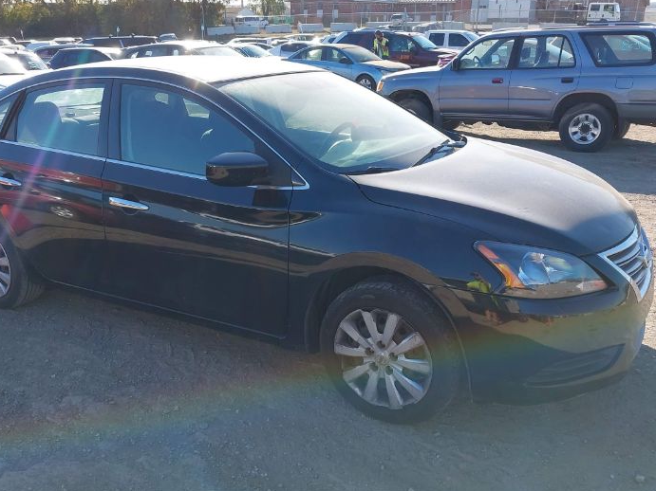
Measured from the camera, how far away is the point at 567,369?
2.96 m

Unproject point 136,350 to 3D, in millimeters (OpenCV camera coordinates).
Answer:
(-1217, 666, 4160)

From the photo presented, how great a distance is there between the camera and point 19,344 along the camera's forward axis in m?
4.27

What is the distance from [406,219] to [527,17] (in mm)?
57622

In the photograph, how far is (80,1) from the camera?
56440 millimetres

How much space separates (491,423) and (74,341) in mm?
2669

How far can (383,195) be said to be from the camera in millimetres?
3212

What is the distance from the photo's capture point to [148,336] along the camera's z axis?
170 inches

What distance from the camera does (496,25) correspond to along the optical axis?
153 ft

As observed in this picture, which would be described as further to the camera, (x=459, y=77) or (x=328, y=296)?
(x=459, y=77)

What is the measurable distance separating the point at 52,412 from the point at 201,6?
54.1m

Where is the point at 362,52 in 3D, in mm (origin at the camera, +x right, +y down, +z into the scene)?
(876, -4972, 17058)

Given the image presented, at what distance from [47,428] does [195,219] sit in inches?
52.3

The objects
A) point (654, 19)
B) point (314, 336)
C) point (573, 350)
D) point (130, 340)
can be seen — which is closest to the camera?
point (573, 350)

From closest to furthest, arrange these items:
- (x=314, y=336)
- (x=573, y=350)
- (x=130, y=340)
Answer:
(x=573, y=350) < (x=314, y=336) < (x=130, y=340)

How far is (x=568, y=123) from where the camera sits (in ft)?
34.4

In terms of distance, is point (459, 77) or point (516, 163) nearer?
point (516, 163)

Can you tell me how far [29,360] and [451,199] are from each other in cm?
276

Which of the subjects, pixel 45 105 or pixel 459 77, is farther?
pixel 459 77

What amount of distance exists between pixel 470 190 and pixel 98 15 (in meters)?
59.2

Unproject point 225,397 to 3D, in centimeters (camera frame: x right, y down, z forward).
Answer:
(-57, 84, 364)

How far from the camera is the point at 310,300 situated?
3366 mm

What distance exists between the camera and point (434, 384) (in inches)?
123
